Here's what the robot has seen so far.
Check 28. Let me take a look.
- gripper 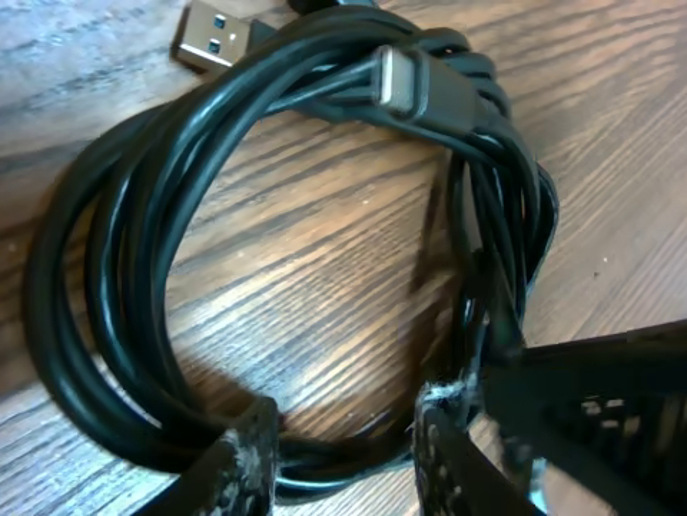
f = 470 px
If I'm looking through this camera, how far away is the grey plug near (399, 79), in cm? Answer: roughly 10.5 centimetres
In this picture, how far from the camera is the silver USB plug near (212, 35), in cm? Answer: roughly 10.2 centimetres
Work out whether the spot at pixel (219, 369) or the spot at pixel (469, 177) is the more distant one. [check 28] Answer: the spot at pixel (469, 177)
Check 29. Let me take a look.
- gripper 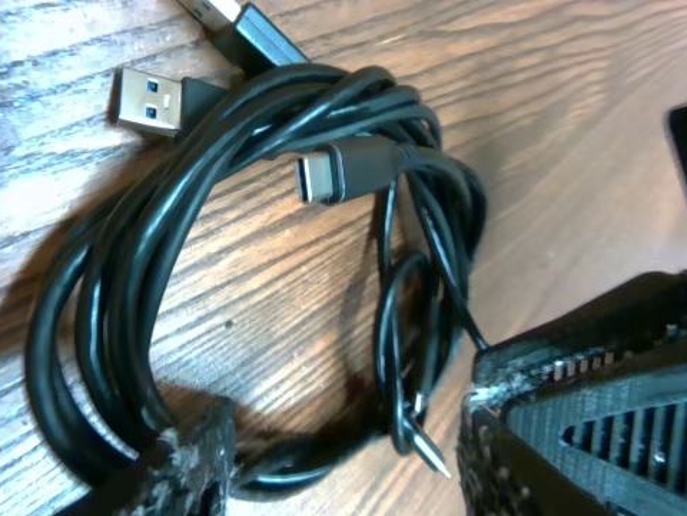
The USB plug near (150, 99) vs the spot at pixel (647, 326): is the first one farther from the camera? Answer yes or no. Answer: no
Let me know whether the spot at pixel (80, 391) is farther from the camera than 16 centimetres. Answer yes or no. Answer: no
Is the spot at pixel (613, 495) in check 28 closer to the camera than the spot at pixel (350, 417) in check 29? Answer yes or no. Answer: yes
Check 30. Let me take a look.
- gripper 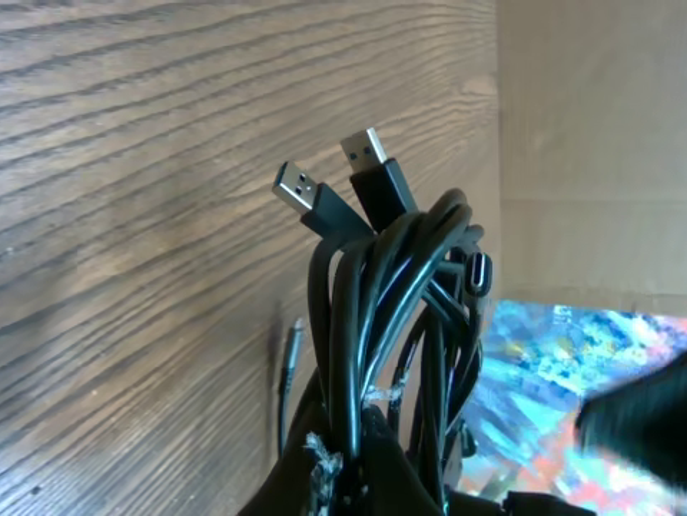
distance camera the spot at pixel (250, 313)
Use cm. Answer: roughly 23.5 centimetres
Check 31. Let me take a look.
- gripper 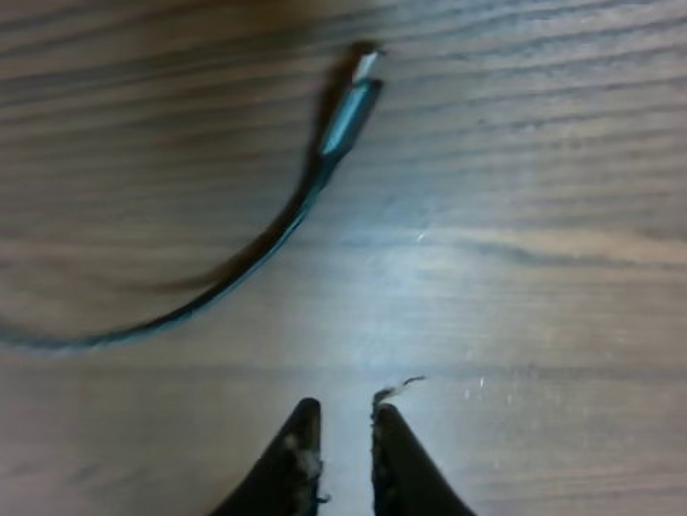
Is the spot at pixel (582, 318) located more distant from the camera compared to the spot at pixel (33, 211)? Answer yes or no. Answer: yes
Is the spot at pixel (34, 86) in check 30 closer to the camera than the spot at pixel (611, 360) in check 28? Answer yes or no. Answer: no
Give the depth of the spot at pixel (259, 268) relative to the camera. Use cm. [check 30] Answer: roughly 23.9 centimetres
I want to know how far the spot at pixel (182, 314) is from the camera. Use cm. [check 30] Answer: roughly 19.5 centimetres
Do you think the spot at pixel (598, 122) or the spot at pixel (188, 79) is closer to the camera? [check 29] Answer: the spot at pixel (188, 79)
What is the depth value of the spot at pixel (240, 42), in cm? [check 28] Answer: roughly 10.6 centimetres
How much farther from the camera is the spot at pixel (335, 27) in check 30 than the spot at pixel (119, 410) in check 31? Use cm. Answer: 7.3 centimetres
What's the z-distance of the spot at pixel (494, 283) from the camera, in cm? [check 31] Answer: roughly 16.4 centimetres
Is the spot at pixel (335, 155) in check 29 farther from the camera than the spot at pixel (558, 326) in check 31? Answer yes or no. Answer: no
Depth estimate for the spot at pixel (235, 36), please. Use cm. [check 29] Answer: roughly 11.0 centimetres
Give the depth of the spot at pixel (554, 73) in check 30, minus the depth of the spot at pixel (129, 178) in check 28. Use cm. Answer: 64.8 centimetres
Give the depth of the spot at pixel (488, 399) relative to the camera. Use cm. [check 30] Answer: roughly 107.0 centimetres
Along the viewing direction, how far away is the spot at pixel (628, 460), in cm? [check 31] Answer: roughly 24.6 centimetres
